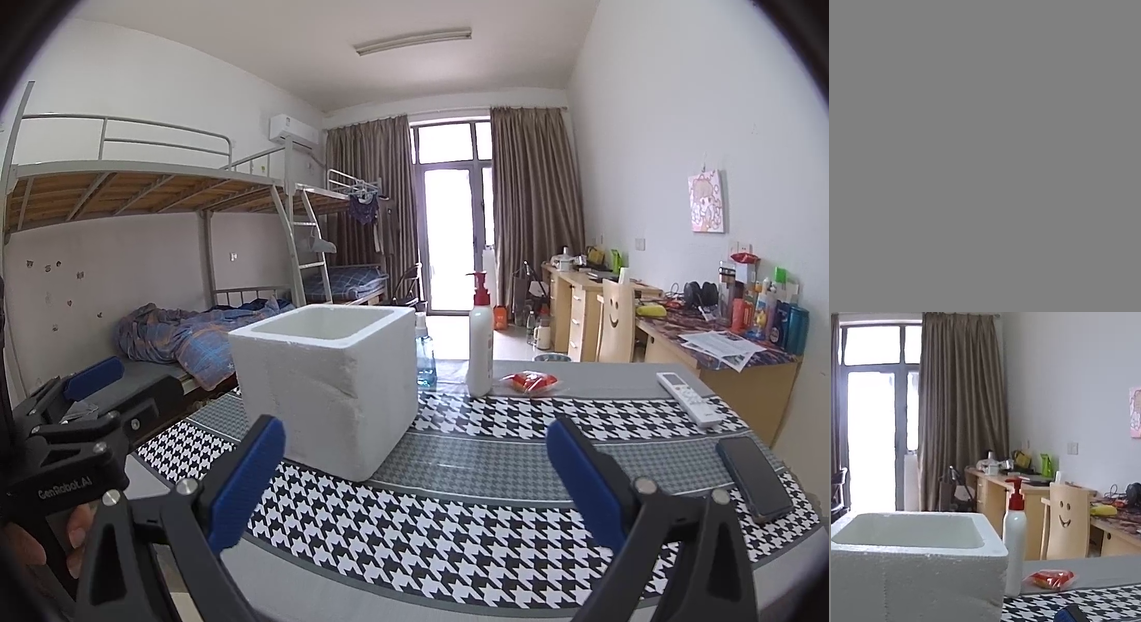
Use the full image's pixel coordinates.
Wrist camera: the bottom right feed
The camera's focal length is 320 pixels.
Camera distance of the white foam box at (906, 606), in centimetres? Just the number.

25.6

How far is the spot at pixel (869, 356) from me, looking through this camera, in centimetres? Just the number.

397.9

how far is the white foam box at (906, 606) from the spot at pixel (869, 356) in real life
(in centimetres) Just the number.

431.1

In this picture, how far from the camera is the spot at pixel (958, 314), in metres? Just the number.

4.058

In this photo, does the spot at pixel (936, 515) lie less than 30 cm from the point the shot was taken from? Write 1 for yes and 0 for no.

0

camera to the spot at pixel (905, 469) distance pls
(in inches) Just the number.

162.4

